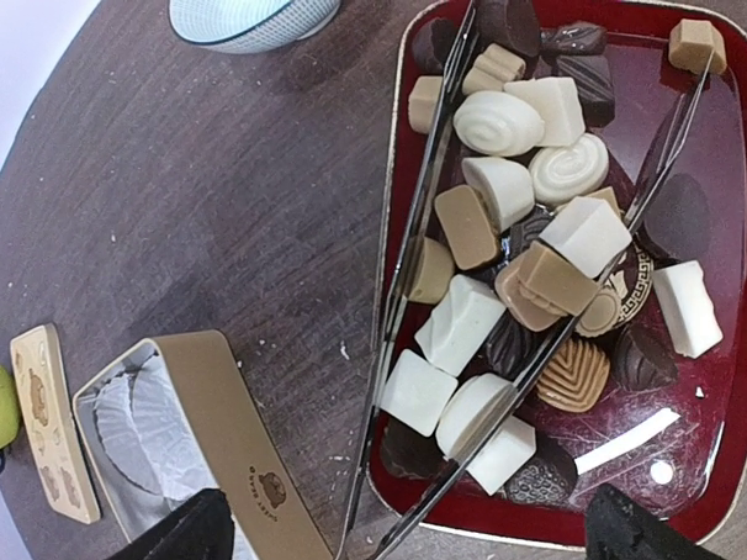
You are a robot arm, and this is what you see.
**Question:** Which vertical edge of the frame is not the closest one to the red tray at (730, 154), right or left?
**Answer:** left

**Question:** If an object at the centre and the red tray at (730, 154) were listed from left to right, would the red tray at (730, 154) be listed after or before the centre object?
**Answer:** after

